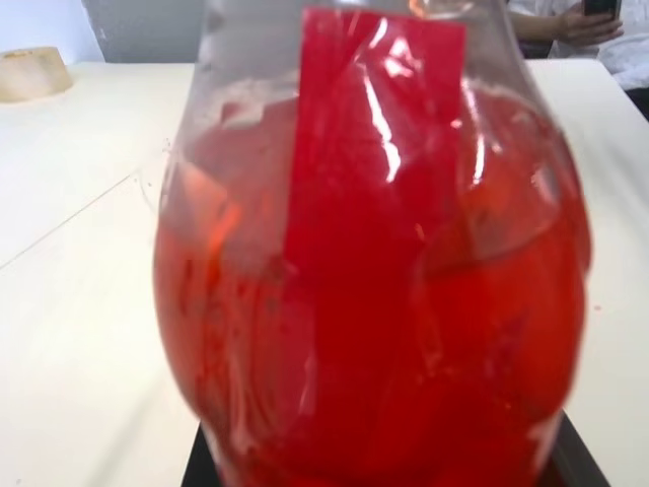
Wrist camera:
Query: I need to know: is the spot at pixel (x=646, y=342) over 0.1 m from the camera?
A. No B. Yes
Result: B
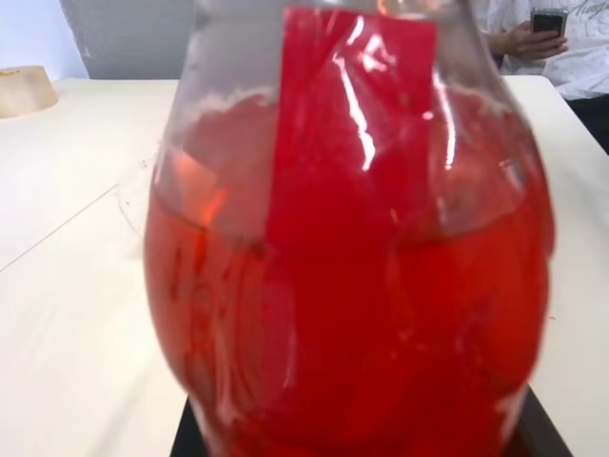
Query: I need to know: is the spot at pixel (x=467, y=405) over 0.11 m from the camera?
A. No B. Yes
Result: A
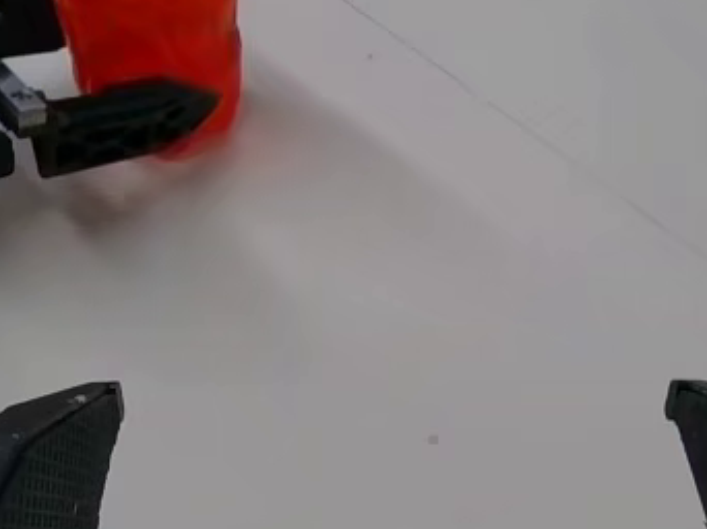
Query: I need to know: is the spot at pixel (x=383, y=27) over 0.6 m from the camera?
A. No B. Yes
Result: A
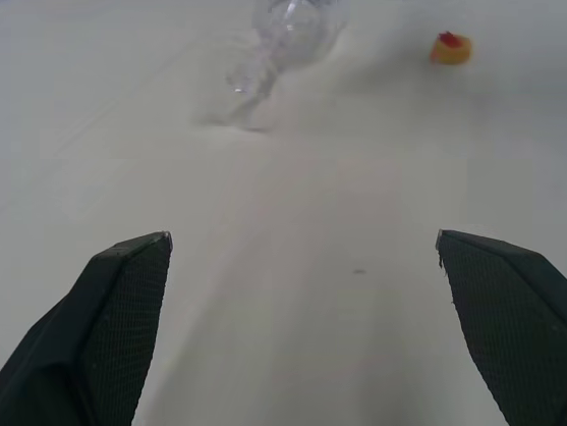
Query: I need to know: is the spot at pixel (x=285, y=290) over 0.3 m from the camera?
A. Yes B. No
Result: B
